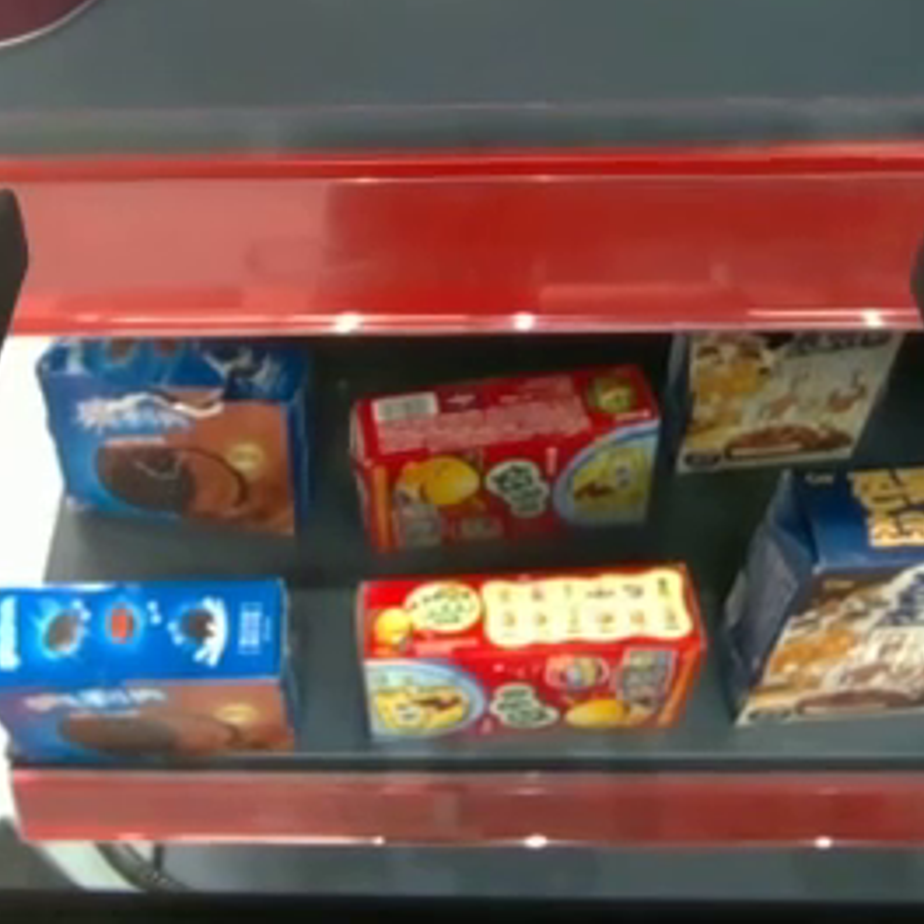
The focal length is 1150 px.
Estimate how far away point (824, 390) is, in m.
0.556
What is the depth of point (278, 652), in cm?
47.1
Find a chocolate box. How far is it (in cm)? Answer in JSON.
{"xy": [498, 649], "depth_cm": 47.0}
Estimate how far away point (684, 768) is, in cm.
50.9
